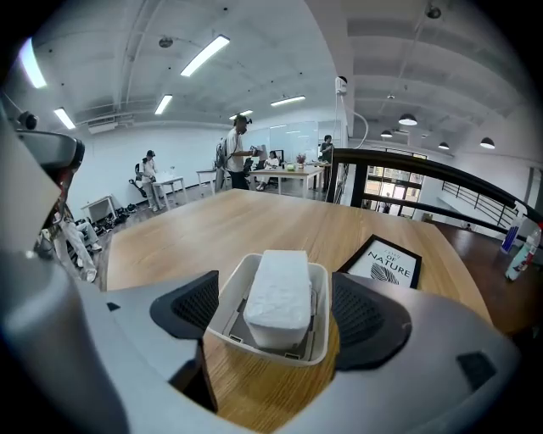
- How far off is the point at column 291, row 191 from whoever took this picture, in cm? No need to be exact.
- 384 centimetres
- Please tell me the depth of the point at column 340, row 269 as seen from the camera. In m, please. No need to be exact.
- 0.22 metres
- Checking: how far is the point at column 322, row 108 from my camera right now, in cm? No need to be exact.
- 373 centimetres
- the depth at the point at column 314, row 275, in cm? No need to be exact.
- 18 centimetres
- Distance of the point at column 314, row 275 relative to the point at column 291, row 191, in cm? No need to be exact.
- 377 centimetres
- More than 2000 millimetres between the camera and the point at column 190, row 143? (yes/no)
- yes
